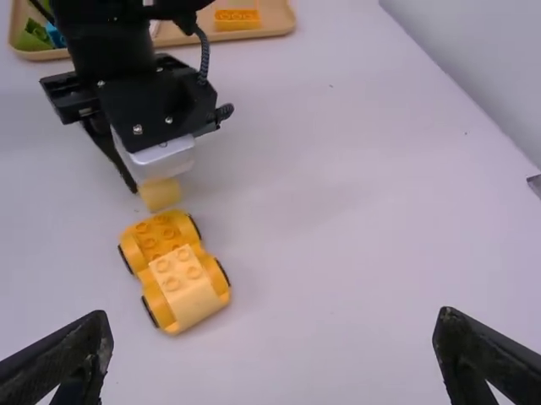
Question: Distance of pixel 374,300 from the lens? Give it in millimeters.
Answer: 274 mm.

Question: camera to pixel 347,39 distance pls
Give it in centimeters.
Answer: 49.5 cm.

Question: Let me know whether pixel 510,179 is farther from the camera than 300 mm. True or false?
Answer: True.

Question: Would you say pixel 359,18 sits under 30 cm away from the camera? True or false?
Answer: False.

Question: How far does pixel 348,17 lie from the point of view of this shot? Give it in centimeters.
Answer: 53.3 cm.

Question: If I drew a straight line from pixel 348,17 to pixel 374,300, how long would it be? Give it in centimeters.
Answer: 46.6 cm.

